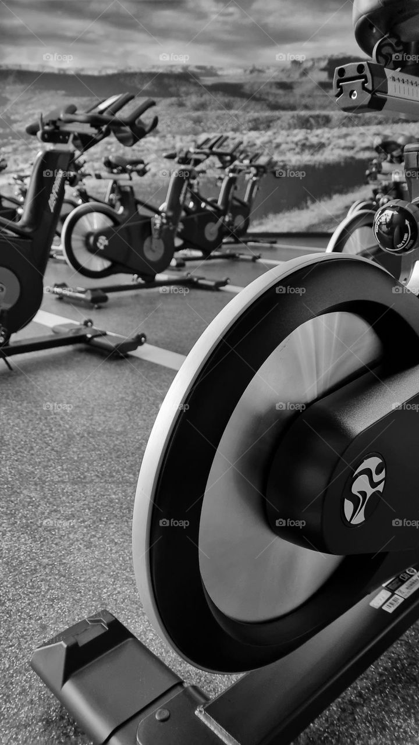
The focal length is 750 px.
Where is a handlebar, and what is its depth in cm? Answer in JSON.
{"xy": [96, 121], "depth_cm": 269.0}
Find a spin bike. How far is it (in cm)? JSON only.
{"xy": [127, 236], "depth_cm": 373.7}
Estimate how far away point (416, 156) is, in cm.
171.5
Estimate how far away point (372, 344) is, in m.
1.50
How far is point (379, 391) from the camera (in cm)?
146.1
